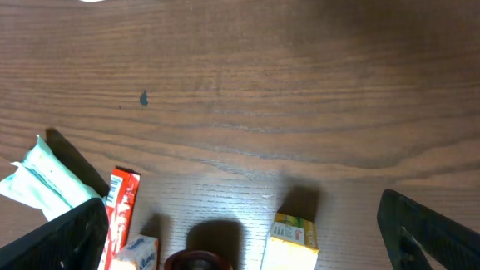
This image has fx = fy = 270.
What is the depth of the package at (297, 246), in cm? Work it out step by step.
Real size ≈ 3.9 cm
Endpoints: (267, 240), (317, 250)
Size in the image = sqrt((317 - 267)^2 + (250 - 240)^2) = 51 px
Depth = focal length * real size / size in the image = 270 * 3.9 / 51 = 20.6 cm
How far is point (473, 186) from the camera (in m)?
0.229
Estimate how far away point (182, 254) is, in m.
0.262
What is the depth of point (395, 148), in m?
0.242
